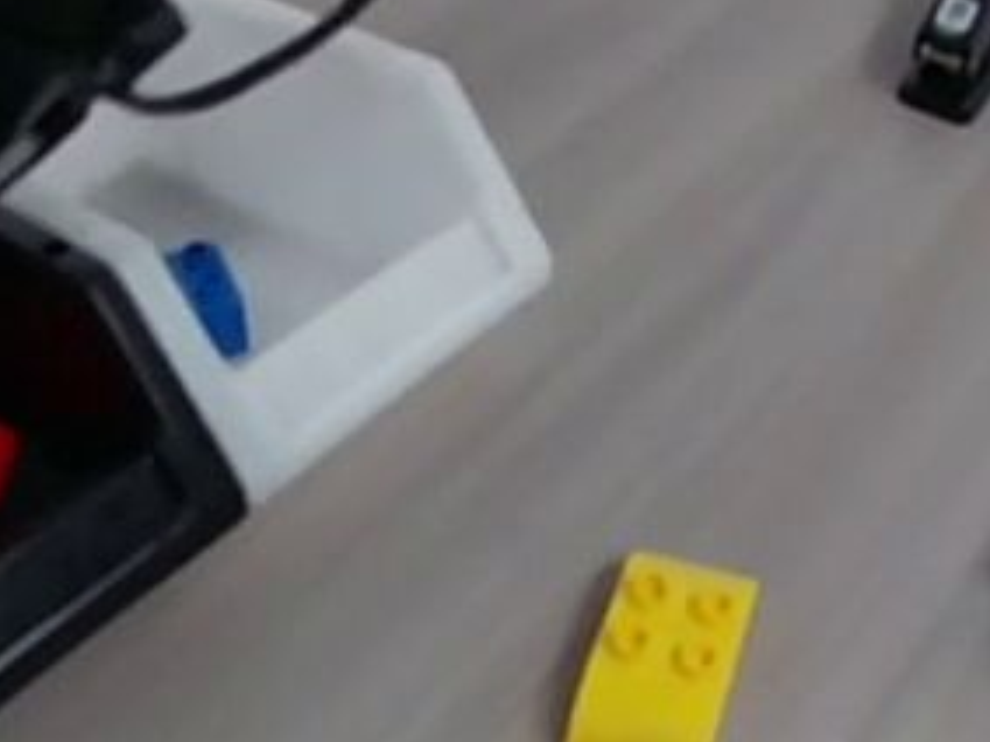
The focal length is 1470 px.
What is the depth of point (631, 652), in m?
0.320
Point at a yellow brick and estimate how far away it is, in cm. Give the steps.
Position in the image: (680, 617)
Opposite edges: (594, 655), (729, 693)
Span in the image = √((729 - 594)² + (693 - 655)²) = 140 px
Real span ≈ 3.2 cm
Distance = focal length · real span / span in the image = 1470 · 3.2 / 140 = 33.6 cm
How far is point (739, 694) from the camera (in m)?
0.335
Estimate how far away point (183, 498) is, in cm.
34.0
